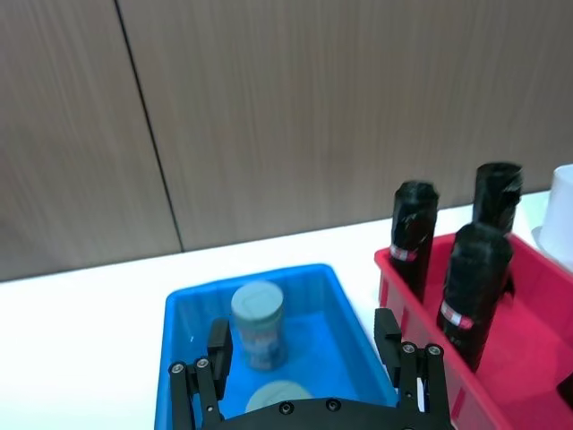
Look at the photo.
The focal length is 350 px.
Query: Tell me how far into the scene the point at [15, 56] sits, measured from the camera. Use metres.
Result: about 0.359 metres
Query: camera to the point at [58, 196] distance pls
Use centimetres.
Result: about 43.4 centimetres
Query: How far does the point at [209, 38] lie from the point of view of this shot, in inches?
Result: about 15.7 inches
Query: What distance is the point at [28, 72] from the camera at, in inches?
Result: about 14.5 inches
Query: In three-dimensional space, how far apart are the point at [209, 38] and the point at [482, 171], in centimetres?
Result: about 33.0 centimetres
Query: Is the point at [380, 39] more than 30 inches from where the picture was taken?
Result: no
